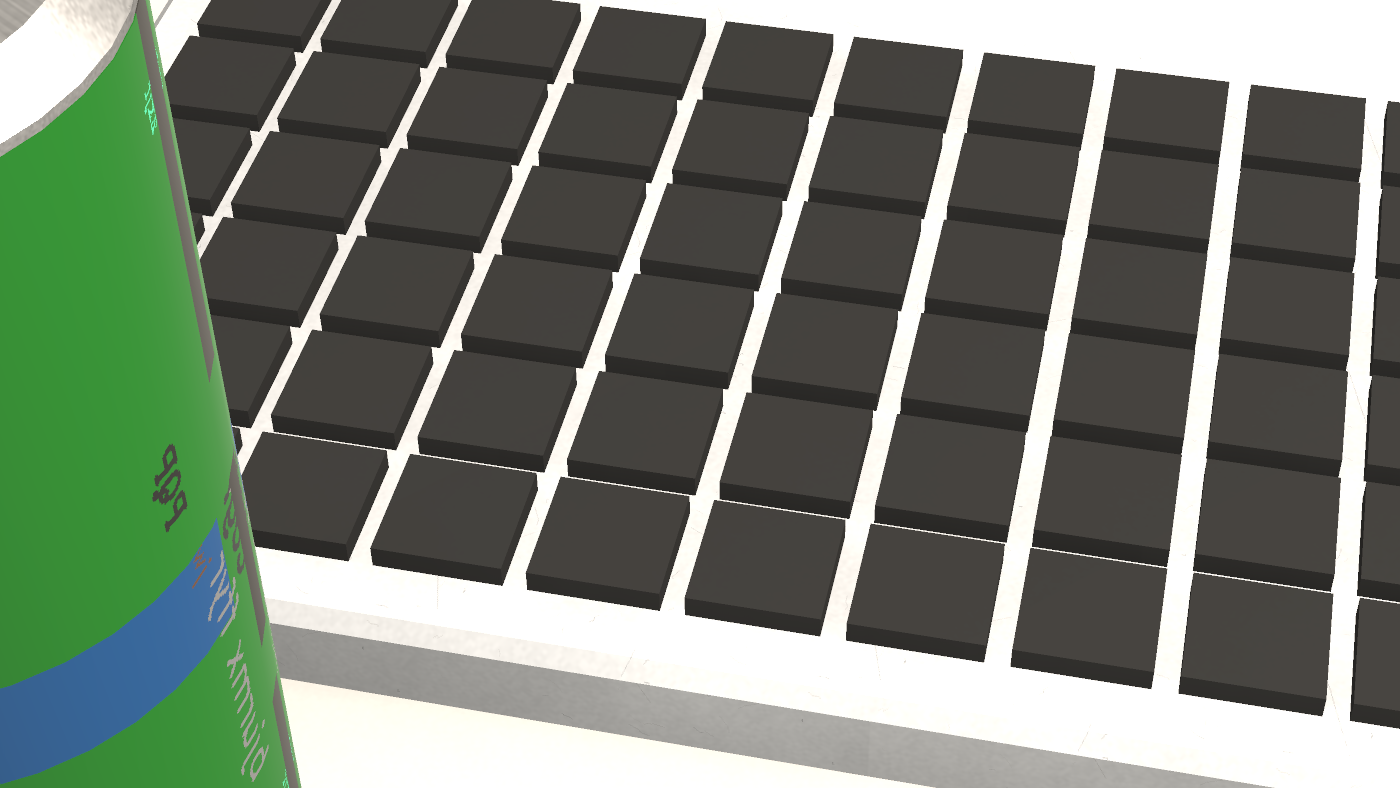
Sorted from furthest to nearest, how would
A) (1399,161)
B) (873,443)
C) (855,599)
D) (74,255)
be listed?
(1399,161) → (873,443) → (855,599) → (74,255)

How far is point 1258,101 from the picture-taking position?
1.209 feet

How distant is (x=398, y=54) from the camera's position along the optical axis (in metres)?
0.381

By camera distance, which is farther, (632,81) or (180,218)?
(632,81)

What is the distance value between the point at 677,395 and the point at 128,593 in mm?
119

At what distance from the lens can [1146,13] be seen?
41.3 centimetres

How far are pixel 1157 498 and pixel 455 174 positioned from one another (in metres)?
0.108

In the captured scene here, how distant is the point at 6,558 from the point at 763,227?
6.36 inches

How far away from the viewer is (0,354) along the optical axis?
0.636ft

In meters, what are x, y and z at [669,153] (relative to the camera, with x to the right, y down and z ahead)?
(-0.004, -0.034, 0.367)

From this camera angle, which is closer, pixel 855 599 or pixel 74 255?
pixel 74 255

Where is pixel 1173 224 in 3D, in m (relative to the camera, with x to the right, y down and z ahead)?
(0.063, -0.023, 0.350)

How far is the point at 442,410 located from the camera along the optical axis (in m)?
0.326

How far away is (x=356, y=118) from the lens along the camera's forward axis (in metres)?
0.369

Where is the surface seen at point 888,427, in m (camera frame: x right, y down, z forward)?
(0.023, 0.004, 0.327)

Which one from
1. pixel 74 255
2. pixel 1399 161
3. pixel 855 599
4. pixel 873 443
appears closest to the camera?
pixel 74 255

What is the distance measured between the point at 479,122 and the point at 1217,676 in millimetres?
135

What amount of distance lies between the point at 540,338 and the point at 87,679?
0.406 ft

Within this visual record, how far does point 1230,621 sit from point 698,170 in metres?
0.102

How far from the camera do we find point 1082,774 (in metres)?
0.294

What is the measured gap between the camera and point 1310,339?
1.093 feet

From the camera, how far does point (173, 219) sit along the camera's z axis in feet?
0.686
